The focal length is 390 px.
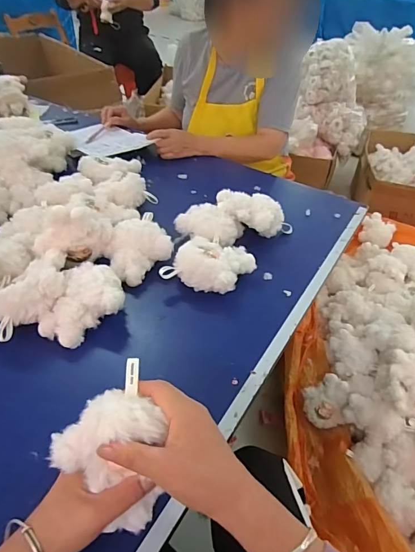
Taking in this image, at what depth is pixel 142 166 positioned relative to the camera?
3.047 ft

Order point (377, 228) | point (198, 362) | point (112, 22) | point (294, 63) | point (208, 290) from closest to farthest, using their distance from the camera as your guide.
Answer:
point (198, 362) < point (208, 290) < point (294, 63) < point (377, 228) < point (112, 22)

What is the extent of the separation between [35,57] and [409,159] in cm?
184.8

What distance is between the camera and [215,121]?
3.464ft

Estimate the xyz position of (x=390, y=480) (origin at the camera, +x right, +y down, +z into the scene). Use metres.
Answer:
(0.395, 0.442, 0.820)

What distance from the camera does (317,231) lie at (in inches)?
31.02

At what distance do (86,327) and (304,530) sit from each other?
37.7 centimetres

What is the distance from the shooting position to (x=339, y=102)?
1.622 meters

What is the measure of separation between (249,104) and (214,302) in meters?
0.650

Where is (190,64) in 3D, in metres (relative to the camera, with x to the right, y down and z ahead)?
(-0.046, -0.582, 1.082)

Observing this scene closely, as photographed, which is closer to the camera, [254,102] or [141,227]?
[141,227]

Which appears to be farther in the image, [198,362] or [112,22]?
[112,22]

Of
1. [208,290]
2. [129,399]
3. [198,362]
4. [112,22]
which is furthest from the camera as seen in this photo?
[112,22]

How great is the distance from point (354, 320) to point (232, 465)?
2.789 feet

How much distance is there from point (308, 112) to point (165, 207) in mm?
1111

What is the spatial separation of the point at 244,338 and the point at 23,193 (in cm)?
53.5

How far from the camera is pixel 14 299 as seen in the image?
53.2cm

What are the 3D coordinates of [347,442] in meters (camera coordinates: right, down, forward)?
(0.327, 0.388, 0.890)

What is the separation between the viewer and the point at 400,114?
6.502 feet

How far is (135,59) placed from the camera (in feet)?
7.497

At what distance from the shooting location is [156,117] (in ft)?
4.050

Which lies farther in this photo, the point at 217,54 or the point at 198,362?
the point at 217,54

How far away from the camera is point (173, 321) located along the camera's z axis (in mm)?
602
